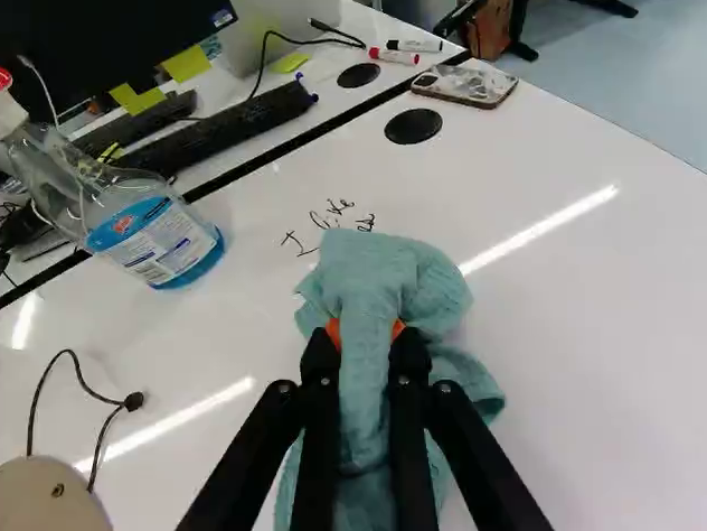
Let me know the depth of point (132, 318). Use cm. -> I'd say 34.4 cm.
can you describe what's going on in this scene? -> a black gripper is holding a teal cloth on a shiny white table, right by some black handwriting. there's a clear bottle with a blue label on the left and a phone further back. behind that is another desk with a monitor, a keyboard, sticky notes and a couple of markers.
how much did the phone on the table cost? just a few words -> can't tell from the photo
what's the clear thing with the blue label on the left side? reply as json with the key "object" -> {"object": "bottle"}
